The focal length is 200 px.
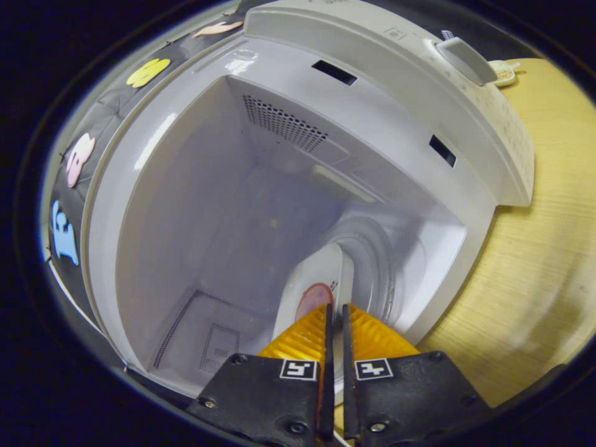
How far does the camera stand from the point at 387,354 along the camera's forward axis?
70mm

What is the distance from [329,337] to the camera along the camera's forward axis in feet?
0.305

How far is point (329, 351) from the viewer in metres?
0.079

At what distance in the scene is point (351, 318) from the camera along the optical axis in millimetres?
114

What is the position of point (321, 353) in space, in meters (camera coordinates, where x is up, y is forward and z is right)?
(-0.072, 0.078, 0.008)

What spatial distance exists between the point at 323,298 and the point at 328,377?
101mm

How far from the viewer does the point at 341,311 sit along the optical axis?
129 millimetres

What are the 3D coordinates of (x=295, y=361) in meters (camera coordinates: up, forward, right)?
(-0.065, 0.065, -0.004)

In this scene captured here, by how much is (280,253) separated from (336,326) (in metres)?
0.273

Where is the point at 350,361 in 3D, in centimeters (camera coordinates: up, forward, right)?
(-7.1, 6.8, 2.1)

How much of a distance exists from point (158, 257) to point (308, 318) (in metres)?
0.178

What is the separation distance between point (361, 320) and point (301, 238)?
0.274 meters

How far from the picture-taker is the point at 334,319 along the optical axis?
12.2cm

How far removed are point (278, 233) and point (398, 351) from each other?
32.3cm

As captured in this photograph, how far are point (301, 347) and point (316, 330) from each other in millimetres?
20

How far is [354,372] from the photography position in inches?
2.25

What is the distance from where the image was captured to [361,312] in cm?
11.9

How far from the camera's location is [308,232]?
375 millimetres
